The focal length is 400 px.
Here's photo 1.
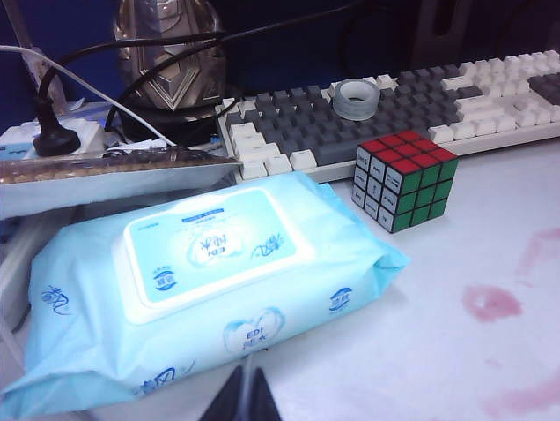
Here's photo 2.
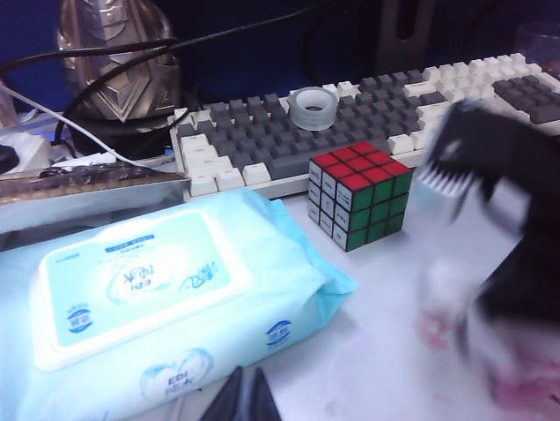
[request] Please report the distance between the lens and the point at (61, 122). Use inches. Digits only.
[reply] 17.6
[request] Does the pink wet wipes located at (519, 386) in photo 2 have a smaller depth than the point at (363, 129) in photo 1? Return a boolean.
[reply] True
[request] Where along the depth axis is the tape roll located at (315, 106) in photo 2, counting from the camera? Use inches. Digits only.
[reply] 16.2
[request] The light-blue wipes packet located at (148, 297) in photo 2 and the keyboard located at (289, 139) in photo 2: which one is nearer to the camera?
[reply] light-blue wipes packet
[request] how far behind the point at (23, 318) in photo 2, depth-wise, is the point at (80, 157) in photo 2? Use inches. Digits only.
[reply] 9.2
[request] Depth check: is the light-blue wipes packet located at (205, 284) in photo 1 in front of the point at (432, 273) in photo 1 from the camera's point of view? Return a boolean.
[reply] True
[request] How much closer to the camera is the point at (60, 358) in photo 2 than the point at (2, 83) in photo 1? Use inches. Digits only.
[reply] 11.5
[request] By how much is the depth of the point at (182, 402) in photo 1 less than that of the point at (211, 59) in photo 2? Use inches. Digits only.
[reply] 11.8
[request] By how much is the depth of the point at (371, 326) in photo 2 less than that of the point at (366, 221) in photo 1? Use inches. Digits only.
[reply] 3.1
